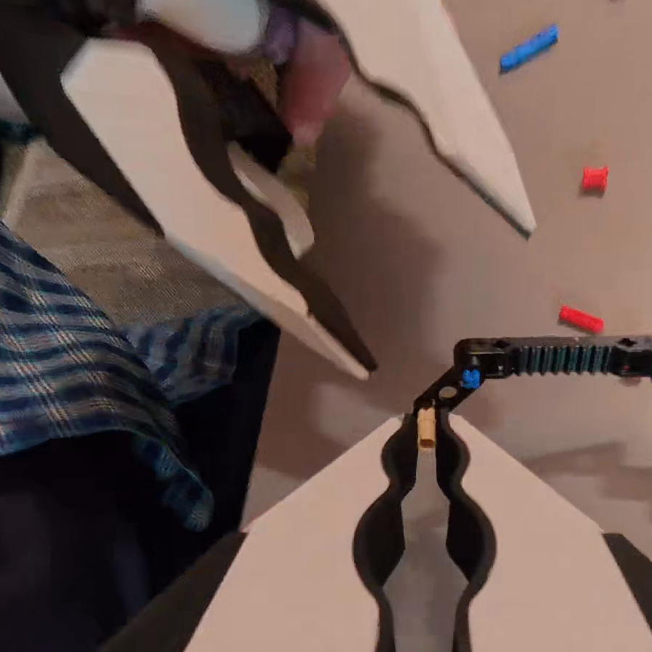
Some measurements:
**Question:** What's the as-the-crow-flies distance from pixel (492, 374) to pixel (361, 618), in m? Roughly is fine.
**Answer:** Roughly 0.09 m.

**Question:** Say the depth of the black rack assembly at (558, 361). (Unit: m) Roughly is fine.
**Answer:** Roughly 0.15 m.

**Question:** In this picture, how far from the camera is pixel (489, 226), in m? Roughly is fine.
**Answer:** Roughly 0.23 m.

